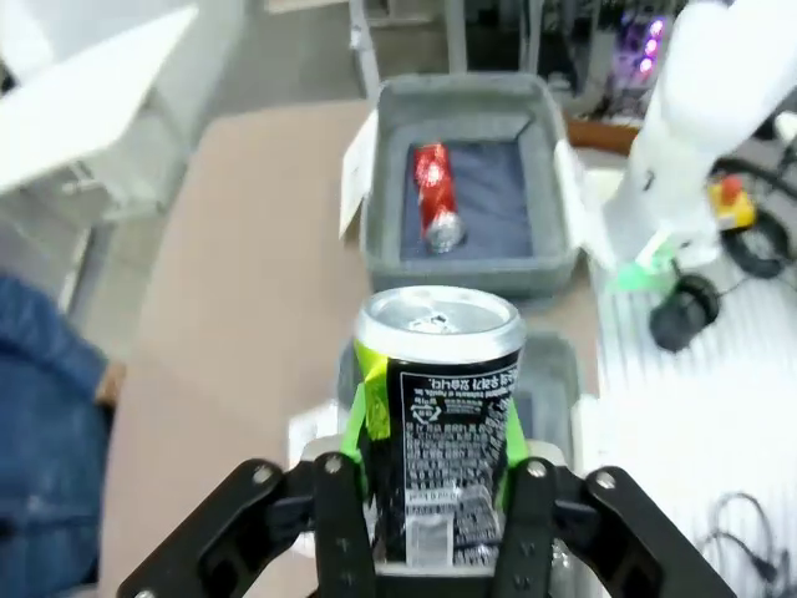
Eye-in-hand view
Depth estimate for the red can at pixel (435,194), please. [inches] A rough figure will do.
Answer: It's 21 in away.
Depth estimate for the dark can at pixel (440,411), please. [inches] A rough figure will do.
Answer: It's 4 in away.
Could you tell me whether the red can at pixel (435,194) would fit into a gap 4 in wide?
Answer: Yep
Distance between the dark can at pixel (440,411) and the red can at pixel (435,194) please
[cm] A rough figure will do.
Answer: About 44 cm apart.
